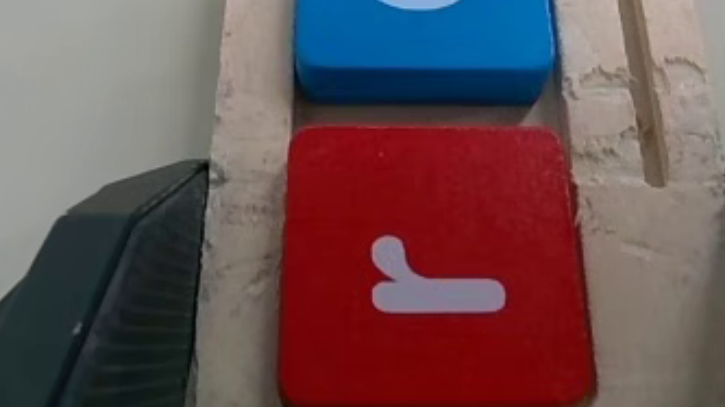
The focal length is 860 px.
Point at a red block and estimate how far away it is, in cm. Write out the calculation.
Pixel: (436, 303)
Edges: (284, 272), (580, 272)
Span in the image = 580 − 284 = 296 px
Real span ≈ 3.1 cm
Depth = focal length × real span / span in the image = 860 × 3.1 / 296 = 9.0 cm
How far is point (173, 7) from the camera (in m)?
0.125
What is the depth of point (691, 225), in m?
0.099
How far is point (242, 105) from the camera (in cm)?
10.4
